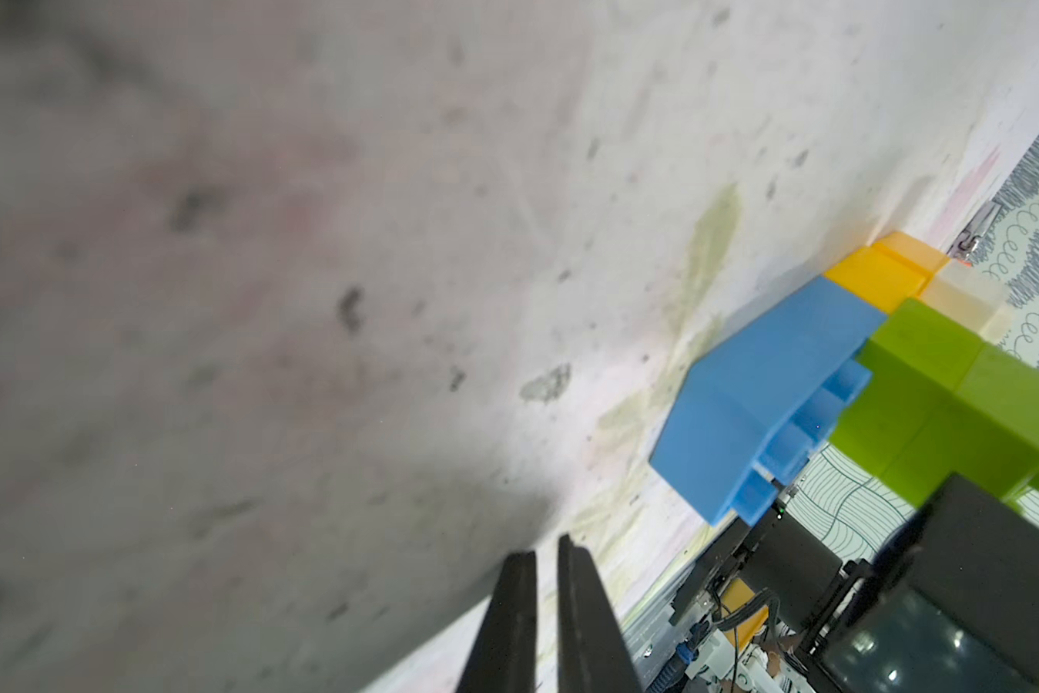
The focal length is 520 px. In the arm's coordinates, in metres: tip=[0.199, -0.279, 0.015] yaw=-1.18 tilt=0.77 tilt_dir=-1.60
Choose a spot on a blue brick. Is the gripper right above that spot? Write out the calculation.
Blue brick: at (770, 388)
Spot straight below the gripper: (528, 557)
Error right in the picture: about 0.053 m
Error up in the picture: about 0.016 m
Picture right, in the arm's axes = (cos(yaw), sin(yaw)) = (cos(-1.18), sin(-1.18)) = (0.381, -0.925)
Picture up, in the arm's axes = (-sin(yaw), cos(yaw)) = (0.925, 0.381)
Move = error right * picture right + error up * picture up = 0.053 * (0.381, -0.925) + 0.016 * (0.925, 0.381) = (0.035, -0.043) m
New position = tip + move = (0.199, -0.279) + (0.035, -0.043) = (0.234, -0.322) m
Distance to move = sqrt(0.035^2 + (-0.043)^2) = 0.055 m
Lined up (within 0.02 m)? 0.055 >= 0.02, so no
